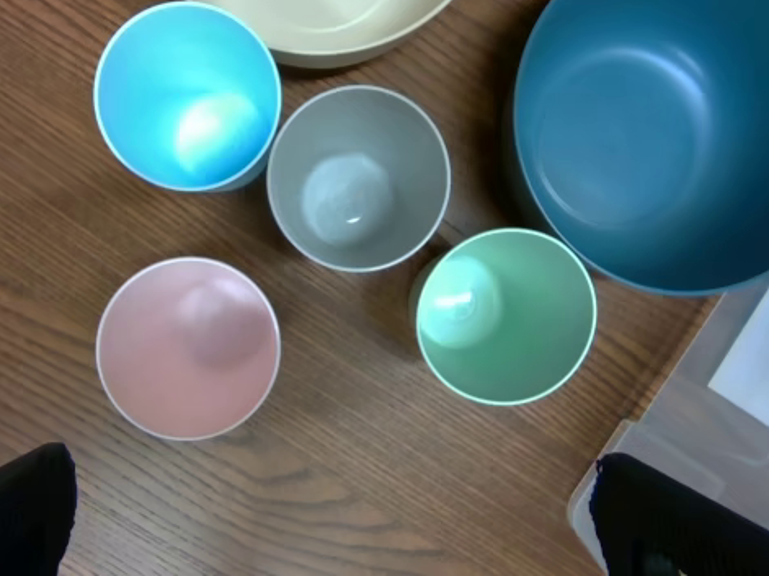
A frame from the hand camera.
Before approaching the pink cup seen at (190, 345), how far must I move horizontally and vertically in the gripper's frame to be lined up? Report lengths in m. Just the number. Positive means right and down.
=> (-0.083, 0.087)
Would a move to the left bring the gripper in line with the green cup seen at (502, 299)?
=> no
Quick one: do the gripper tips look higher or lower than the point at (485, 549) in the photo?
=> higher
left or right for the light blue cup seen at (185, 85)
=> left
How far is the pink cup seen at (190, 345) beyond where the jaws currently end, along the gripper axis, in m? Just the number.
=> 0.179
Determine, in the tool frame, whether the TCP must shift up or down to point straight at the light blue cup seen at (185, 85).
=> up
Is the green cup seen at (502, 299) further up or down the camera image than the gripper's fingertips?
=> up
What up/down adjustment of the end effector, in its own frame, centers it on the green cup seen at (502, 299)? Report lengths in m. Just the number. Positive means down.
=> 0.070
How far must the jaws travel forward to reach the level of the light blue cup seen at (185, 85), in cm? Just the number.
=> 22.4
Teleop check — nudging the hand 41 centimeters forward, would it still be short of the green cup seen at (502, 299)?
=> no
